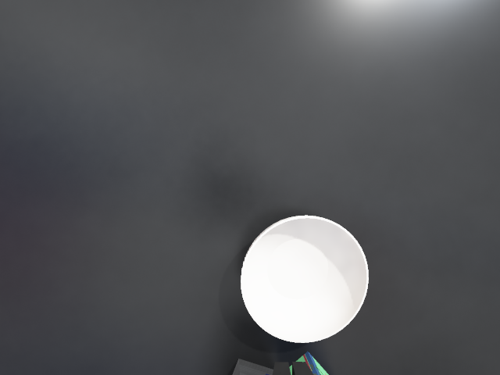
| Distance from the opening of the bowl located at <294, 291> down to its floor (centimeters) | 2.4 |
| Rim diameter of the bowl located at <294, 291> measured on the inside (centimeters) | 8.7 |
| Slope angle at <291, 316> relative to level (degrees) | 35 |
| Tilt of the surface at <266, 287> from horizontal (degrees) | 26 |
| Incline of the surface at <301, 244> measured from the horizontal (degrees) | 0 |
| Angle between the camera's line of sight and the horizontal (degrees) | 84 |
